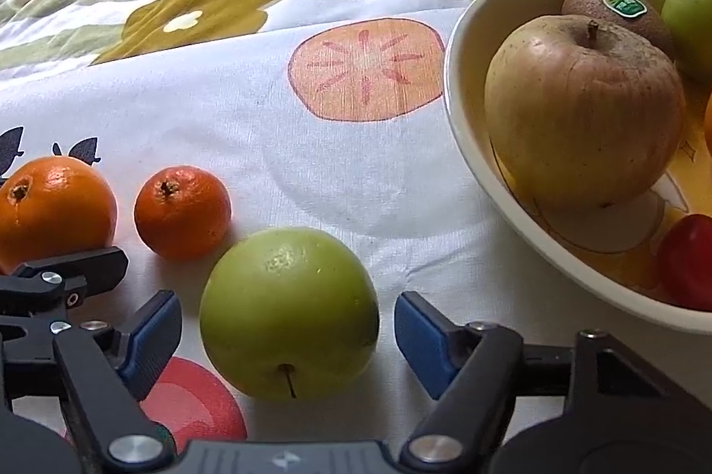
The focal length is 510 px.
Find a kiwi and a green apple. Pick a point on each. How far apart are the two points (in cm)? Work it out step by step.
Kiwi: at (583, 1), depth ≈ 19.4 cm
Green apple: at (290, 310), depth ≈ 12.0 cm
Gap in the image plane ≈ 17.6 cm
Depth gap = 19.4 - 12.0 = 7.4 cm
Total distance = √(gap in the image plane² + depth gap²) = √(17.6² + 7.4²) = 19.1 cm
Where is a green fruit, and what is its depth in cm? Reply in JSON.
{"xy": [705, 48], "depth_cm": 16.8}
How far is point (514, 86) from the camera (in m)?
0.15
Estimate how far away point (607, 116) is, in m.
0.13
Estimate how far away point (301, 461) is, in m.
0.06
